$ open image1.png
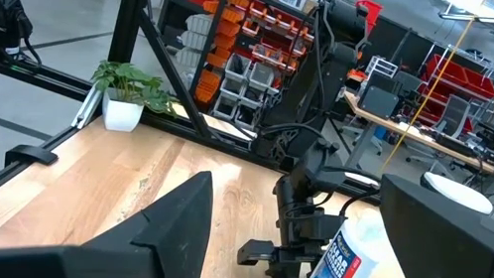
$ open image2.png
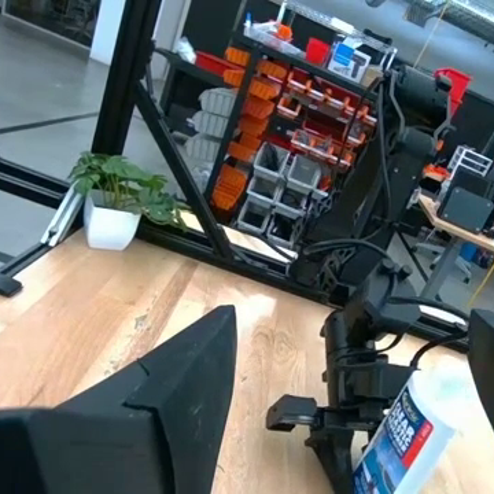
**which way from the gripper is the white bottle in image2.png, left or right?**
Right

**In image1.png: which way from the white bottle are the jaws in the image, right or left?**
Left

